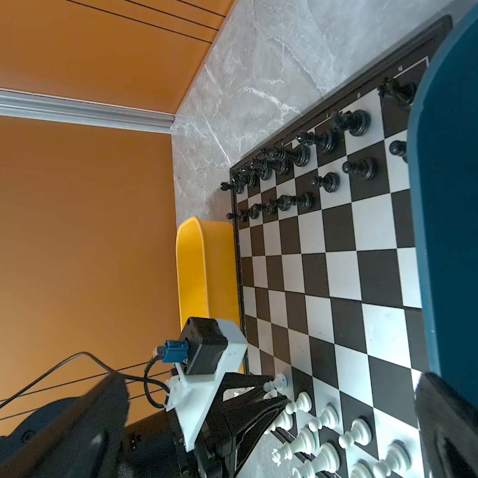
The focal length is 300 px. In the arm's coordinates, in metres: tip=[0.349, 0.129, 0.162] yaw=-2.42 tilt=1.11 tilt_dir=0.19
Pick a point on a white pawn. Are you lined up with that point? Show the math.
White pawn: pixel (360, 435)
Where the gripper would land if lowered straight down: (420, 336)
Gap right in the image ≈ -0.074 m
Gap up in the image ≈ -0.099 m
Image right, in the arm's axes = (cos(yaw), sin(yaw)) = (cos(-2.42), sin(-2.42)) = (-0.751, -0.661)
Image up, in the arm's axes = (-sin(yaw), cos(yaw)) = (0.661, -0.751)
Move = gap right × image right + gap up × image up = -0.074 × (-0.751, -0.661) + (-0.099) × (0.661, -0.751) = (-0.010, 0.123) m
New position = tip + move = (0.349, 0.129) + (-0.010, 0.123) = (0.339, 0.252) m
Length of the move = √((-0.010)² + 0.123²) = 0.123 m
Lined up (within 0.02 m)? 0.123 ≥ 0.02, so no
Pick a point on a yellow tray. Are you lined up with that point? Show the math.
Yellow tray: pixel (207, 287)
Where the gripper would land if lowered straight down: (420, 336)
Gap right in the image ≈ -0.306 m
Gap up in the image ≈ -0.034 m (measured parallel to the ground, though from here the point appears above the landing spot)
Image right, in the arm's axes = (cos(yaw), sin(yaw)) = (cos(-2.42), sin(-2.42)) = (-0.751, -0.661)
Image up, in the arm's axes = (-sin(yaw), cos(yaw)) = (0.661, -0.751)
Move = gap right × image right + gap up × image up = -0.306 × (-0.751, -0.661) + (-0.034) × (0.661, -0.751) = (0.207, 0.228) m
New position = tip + move = (0.349, 0.129) + (0.207, 0.228) = (0.556, 0.357) m
Length of the move = √(0.207² + 0.228²) = 0.308 m
Lined up (within 0.02 m)? 0.308 ≥ 0.02, so no
